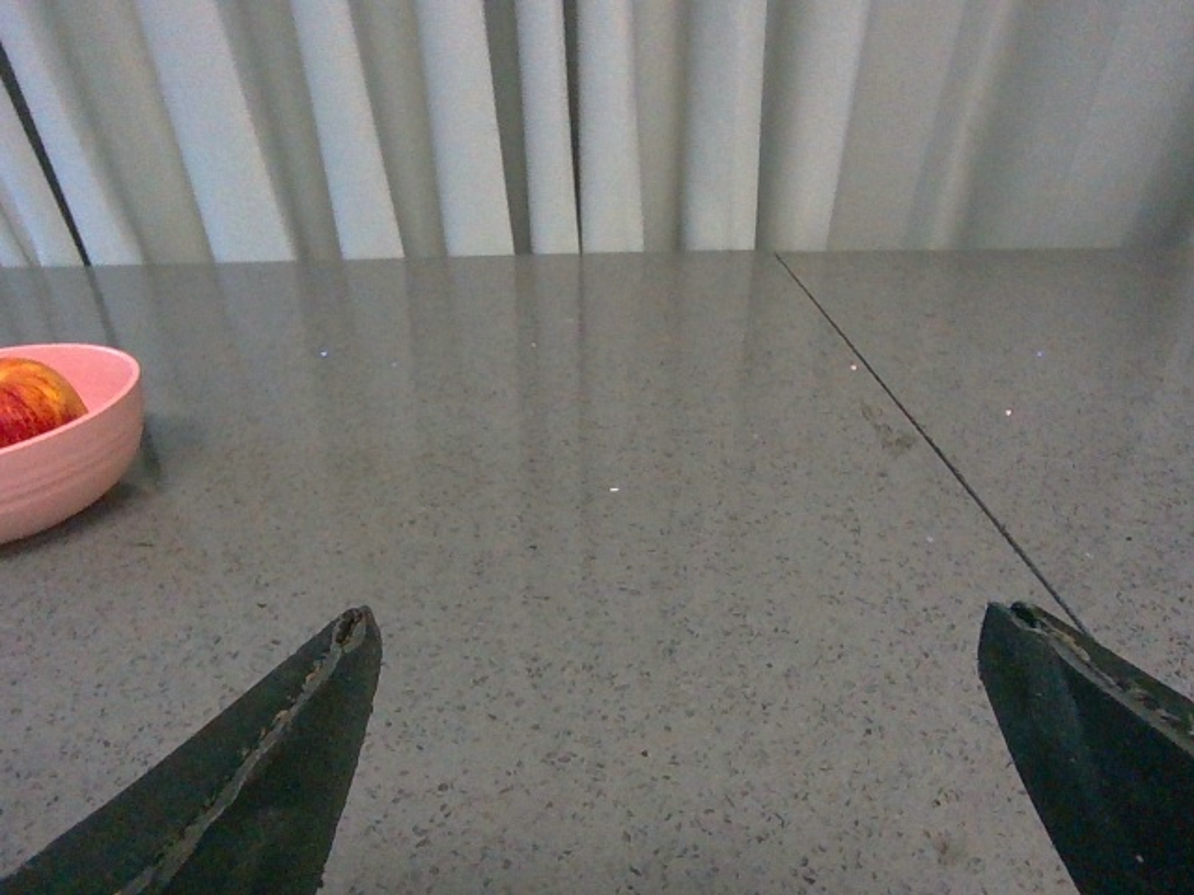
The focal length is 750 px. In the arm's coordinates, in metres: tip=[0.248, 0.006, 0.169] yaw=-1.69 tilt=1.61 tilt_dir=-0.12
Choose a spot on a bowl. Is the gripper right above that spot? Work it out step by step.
Bowl: pixel (66, 457)
Spot straight below the gripper: below the image
Error right in the image ≈ -0.228 m
Error up in the image ≈ 0.184 m
Image right, in the arm's axes = (cos(yaw), sin(yaw)) = (cos(-1.69), sin(-1.69)) = (-0.119, -0.993)
Image up, in the arm's axes = (-sin(yaw), cos(yaw)) = (0.993, -0.119)
Move = error right × image right + error up × image up = -0.228 × (-0.119, -0.993) + 0.184 × (0.993, -0.119) = (0.210, 0.205) m
Goal = tip + move = (0.248, 0.006) + (0.210, 0.205) = (0.458, 0.211) m
Distance to move = √(0.210² + 0.205²) = 0.293 m
Lined up (within 0.02 m)? 0.293 ≥ 0.02, so no
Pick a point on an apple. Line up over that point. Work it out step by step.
Apple: pixel (28, 396)
Spot straight below the gripper: below the image
Error right in the image ≈ -0.261 m
Error up in the image ≈ 0.218 m
Image right, in the arm's axes = (cos(yaw), sin(yaw)) = (cos(-1.69), sin(-1.69)) = (-0.119, -0.993)
Image up, in the arm's axes = (-sin(yaw), cos(yaw)) = (0.993, -0.119)
Move = error right × image right + error up × image up = -0.261 × (-0.119, -0.993) + 0.218 × (0.993, -0.119) = (0.248, 0.233) m
Goal = tip + move = (0.248, 0.006) + (0.248, 0.233) = (0.496, 0.239) m
Distance to move = √(0.248² + 0.233²) = 0.340 m
Already lined up (within 0.02 m)? 0.340 ≥ 0.02, so no
